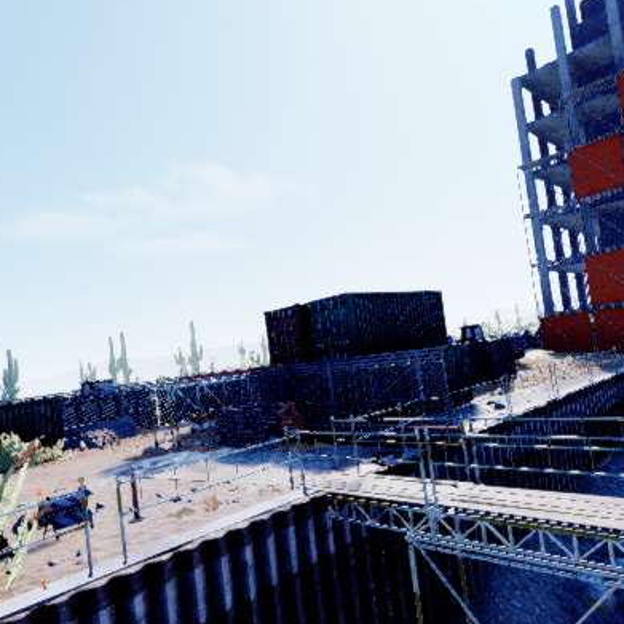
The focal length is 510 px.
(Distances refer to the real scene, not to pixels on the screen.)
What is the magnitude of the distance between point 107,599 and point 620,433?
23952mm

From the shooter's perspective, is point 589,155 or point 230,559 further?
point 589,155

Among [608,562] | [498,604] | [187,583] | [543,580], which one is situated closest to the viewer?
[187,583]

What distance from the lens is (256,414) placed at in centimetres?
1809

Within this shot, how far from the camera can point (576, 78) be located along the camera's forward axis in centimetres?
4122

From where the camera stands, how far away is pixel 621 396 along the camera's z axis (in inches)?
951

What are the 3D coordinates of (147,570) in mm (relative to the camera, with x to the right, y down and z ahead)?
(-2560, 4138, 8415)

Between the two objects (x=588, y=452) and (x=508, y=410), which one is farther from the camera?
(x=588, y=452)

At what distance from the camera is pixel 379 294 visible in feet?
68.3

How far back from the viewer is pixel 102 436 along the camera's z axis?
26.3 meters

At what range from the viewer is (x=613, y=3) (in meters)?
35.5

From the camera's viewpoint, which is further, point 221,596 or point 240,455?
point 240,455

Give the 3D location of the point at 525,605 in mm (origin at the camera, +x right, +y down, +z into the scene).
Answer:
(6082, 8329, 13616)

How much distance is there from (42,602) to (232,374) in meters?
12.2

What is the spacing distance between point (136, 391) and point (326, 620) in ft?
73.3

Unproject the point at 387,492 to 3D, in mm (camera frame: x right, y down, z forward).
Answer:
(1546, 3629, 10033)

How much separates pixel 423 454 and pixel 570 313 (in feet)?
94.6

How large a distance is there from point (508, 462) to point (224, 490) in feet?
30.4

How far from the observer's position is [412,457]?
1303 centimetres

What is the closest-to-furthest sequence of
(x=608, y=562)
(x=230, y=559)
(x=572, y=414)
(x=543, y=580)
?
(x=230, y=559) < (x=543, y=580) < (x=608, y=562) < (x=572, y=414)

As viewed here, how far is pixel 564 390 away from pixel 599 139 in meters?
22.5

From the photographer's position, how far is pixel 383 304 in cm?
2092

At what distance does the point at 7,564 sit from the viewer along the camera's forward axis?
9.22m
